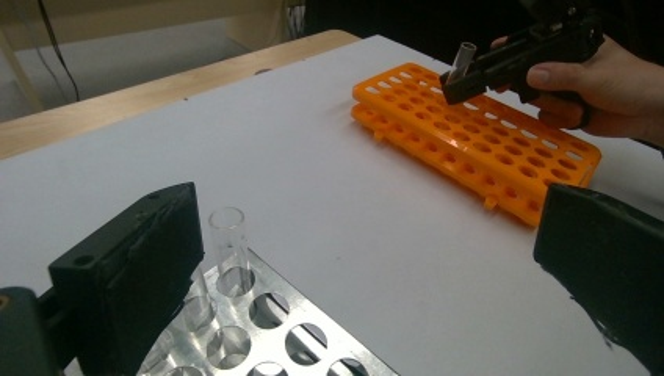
Question: The point at (173, 296) nearer to the lens than the point at (331, 248)?
Answer: yes

Question: depth check: the point at (362, 298) vs the point at (519, 94), which is farther
Answer: the point at (519, 94)

Question: What depth would a depth sensor at the camera report for the point at (223, 240)? Measure in mm. Roughly is fine.
Answer: roughly 146 mm

Question: distance from camera to the point at (343, 201)? Measure in mm. Roughly is fine.
Answer: roughly 321 mm

Question: Tell me the distance from the viewpoint to the point at (284, 121). Measure in mm. Roughly is fine.
Answer: roughly 405 mm

